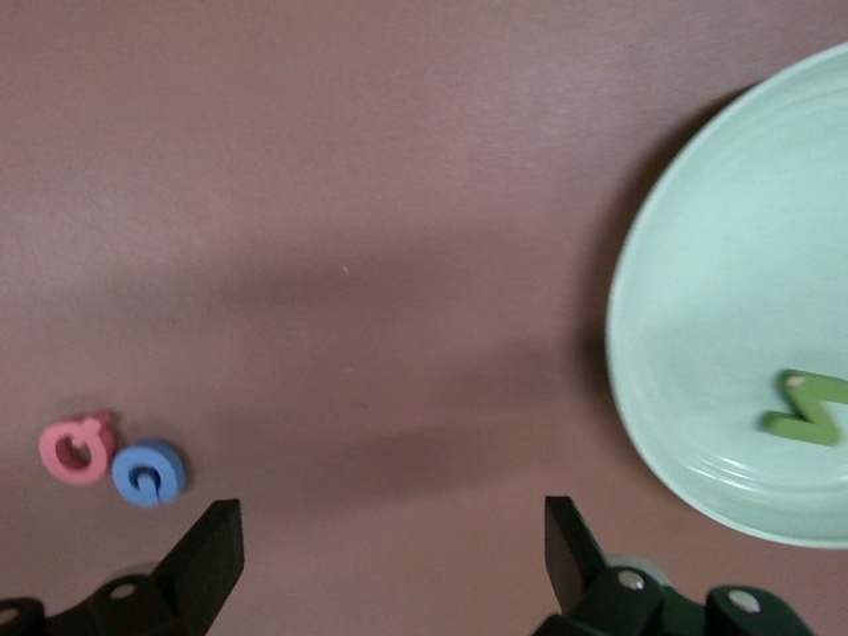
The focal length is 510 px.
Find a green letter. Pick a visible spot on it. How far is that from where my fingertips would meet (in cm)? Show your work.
Where the fingertips would meet: pixel (393, 506), depth: about 16.4 cm
Green letter: pixel (810, 408), depth: about 22.0 cm
Forward = object depth - fingertip depth = 22.0 - 16.4 = 5.6 cm
Right of the fingertips: about 17.7 cm
Down from the fingertips: about -2.1 cm
Straight-line distance = sqrt(forward^2 + right^2 + down^2) = sqrt(5.6^2 + 17.7^2 + (-2.1)^2) = 18.7 cm
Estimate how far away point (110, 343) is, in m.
0.233
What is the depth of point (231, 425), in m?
0.241
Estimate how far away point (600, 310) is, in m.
0.220
